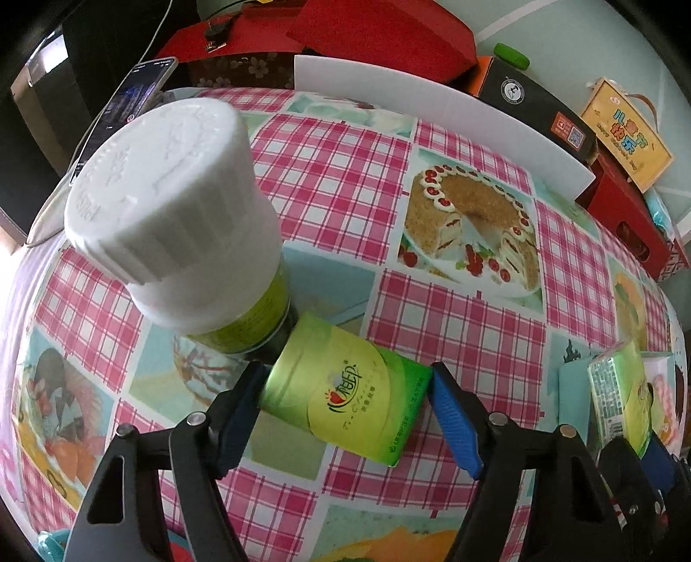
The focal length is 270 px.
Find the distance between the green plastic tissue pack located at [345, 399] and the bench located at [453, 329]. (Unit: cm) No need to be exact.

approximately 8 cm

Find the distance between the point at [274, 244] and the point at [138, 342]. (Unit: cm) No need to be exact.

approximately 11 cm

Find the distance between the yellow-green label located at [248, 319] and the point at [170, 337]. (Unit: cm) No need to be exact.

approximately 7 cm

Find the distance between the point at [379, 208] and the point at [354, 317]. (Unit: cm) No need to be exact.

approximately 7 cm

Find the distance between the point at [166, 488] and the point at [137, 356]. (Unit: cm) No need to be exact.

approximately 7 cm

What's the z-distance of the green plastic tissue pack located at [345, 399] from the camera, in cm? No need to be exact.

approximately 10 cm

